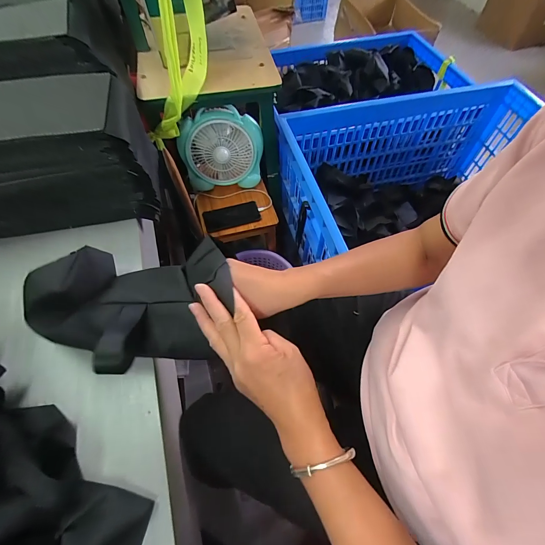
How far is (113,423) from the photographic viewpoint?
368 millimetres

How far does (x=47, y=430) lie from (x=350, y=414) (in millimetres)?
406

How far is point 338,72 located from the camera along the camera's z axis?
1298 mm

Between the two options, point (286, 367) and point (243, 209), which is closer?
point (286, 367)

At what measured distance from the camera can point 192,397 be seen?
578 mm

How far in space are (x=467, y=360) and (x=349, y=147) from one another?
942 millimetres

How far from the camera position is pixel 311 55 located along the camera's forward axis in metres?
1.32

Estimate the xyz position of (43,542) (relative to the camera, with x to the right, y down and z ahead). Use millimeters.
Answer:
(-216, 255, 290)

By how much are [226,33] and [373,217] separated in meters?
0.70

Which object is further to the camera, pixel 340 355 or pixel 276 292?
pixel 340 355

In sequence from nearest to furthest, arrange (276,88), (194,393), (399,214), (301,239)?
1. (194,393)
2. (276,88)
3. (301,239)
4. (399,214)

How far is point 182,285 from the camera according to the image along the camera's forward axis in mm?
358

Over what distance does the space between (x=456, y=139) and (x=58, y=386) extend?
54.35 inches

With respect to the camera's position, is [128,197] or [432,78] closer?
[128,197]

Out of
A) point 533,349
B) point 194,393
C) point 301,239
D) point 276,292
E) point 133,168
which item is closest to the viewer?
point 533,349

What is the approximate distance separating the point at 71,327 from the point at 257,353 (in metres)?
0.21

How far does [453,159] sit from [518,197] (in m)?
1.19

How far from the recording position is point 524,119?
3.291ft

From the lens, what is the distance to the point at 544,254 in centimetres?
19.7

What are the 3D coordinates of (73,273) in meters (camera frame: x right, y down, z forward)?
(-0.209, 0.001, 0.322)

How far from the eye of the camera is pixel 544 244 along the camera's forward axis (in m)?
0.20

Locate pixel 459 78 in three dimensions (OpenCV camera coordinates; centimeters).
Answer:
(75.6, -78.4, 124.2)

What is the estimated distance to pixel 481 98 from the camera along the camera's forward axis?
1.02 meters
